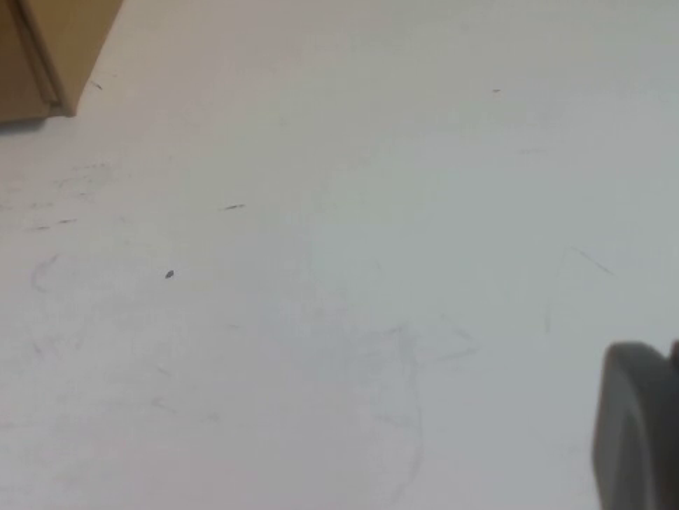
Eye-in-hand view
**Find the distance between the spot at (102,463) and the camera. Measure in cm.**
28.7 centimeters.

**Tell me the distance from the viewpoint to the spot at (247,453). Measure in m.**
0.282 meters.

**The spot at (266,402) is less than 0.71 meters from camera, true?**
Yes.

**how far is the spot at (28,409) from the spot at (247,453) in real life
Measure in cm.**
8.6 centimeters.

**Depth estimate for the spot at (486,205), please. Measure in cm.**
36.5 centimeters.

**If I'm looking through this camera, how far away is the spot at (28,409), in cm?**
30.8 centimeters.

